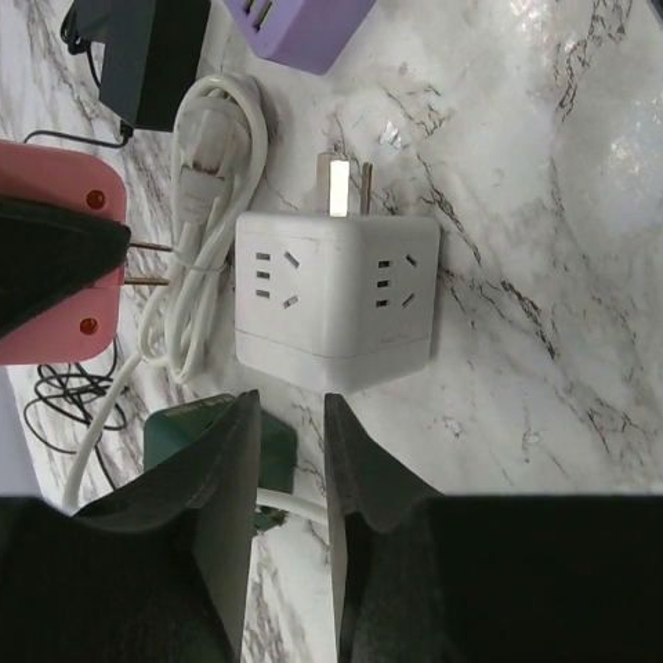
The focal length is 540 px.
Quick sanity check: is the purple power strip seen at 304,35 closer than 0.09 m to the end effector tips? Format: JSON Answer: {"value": false}
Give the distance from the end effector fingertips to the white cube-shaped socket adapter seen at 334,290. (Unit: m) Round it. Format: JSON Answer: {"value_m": 0.04}
